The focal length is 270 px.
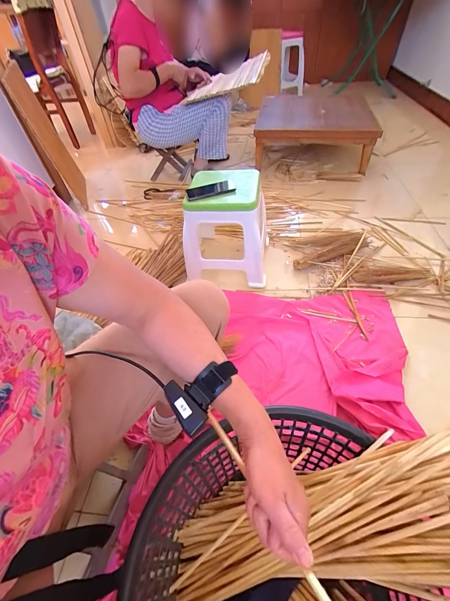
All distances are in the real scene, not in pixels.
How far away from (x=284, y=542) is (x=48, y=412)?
255 mm

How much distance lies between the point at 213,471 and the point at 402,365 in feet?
1.997

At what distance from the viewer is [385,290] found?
0.995m

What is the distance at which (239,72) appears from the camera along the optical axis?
1256 millimetres

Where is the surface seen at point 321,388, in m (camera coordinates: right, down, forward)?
(0.276, 0.251, 0.767)

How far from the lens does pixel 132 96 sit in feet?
4.197

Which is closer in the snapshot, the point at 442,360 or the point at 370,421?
the point at 370,421

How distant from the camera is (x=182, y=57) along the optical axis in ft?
4.173

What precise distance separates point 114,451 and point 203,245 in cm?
90.5

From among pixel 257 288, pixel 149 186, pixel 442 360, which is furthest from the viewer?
pixel 149 186

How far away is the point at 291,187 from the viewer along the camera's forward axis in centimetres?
161.6

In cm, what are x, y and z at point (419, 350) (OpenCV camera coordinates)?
(60.5, 15.7, 84.1)

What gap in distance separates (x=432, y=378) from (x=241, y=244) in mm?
861

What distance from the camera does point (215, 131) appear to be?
1440mm

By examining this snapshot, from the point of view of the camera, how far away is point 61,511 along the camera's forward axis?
395 mm

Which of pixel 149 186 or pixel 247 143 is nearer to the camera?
pixel 149 186

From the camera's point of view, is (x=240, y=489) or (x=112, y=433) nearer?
(x=112, y=433)

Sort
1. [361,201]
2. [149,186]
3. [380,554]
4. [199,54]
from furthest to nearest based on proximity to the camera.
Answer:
[149,186], [361,201], [199,54], [380,554]

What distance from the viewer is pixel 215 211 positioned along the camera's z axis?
85.7cm

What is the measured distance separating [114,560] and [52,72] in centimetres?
266.2

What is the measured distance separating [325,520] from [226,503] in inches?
8.15

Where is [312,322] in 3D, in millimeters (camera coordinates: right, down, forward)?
(298, 74, 916)

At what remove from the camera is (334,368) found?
79.0 centimetres
